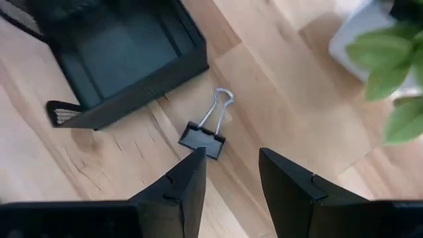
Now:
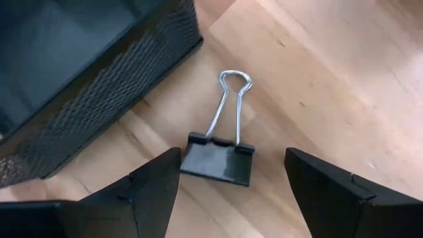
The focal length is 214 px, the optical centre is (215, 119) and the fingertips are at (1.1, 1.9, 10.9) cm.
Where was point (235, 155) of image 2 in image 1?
[213, 140]
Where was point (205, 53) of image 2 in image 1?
[208, 75]
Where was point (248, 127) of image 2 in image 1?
[225, 125]
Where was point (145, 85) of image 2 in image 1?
[168, 87]
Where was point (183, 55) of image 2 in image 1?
[195, 74]
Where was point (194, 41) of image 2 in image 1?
[203, 67]
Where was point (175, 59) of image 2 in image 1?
[190, 76]
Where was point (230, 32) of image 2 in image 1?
[227, 65]
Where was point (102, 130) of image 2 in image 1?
[136, 109]
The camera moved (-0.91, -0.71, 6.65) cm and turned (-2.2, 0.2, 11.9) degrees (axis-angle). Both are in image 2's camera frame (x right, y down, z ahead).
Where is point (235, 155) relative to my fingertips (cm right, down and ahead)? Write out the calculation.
Same point in image 1: (213, 140)
Lens distortion: small
With the camera's turn undone = (213, 140) rotated by (2.2, -0.2, -11.9) degrees = (216, 132)
Shift in y = 132 − 155 = -23 px
Pixels from centre = 132 − 119 = 13 px
Depth = (focal length × move down − pixels from centre × move ahead) ÷ shift = (214 × (-0.71) − 13 × 6.65) ÷ (-23) = (-151.94 − 86.45) ÷ (-23) = -238.39 ÷ (-23) = 10.4 cm
Right of the camera = (x − centre x) × depth ÷ focal length = (235 − 215) × 10.4 ÷ 214 = 1.0 cm
Down from the camera = (y − centre y) × depth ÷ focal length = (155 − 119) × 10.4 ÷ 214 = 1.7 cm
From the fingertips = (right, down, depth) − fingertips = (1.0, 1.7, 10.4) − (1.1, 1.9, 10.9) = (-0.1, -0.2, -0.5) cm
Would closing now pinch that exact spot? yes
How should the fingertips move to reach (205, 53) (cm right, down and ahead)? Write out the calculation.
Same point in image 1: (208, 75)
Lens distortion: small
With the camera's turn undone = (208, 75) rotated by (2.2, -0.2, -11.9) degrees = (197, 69)
Shift in y = 69 − 53 = 16 px
Pixels from centre = 69 − 119 = -50 px
Depth = (focal length × move down − pixels from centre × move ahead) ÷ shift = (214 × (-0.71) − (-50) × 6.65) ÷ 16 = (-151.94 − (-332.5)) ÷ 16 = 180.56 ÷ 16 = 11.3 cm
Right of the camera = (x − centre x) × depth ÷ focal length = (205 − 215) × 11.3 ÷ 214 = -0.5 cm
Down from the camera = (y − centre y) × depth ÷ focal length = (53 − 119) × 11.3 ÷ 214 = -3.5 cm
From the fingertips = (right, down, depth) − fingertips = (-0.5, -3.5, 11.3) − (1.1, 1.9, 10.9) = (-1.6, -5.4, 0.4) cm
Would closing now pinch that exact spot? no
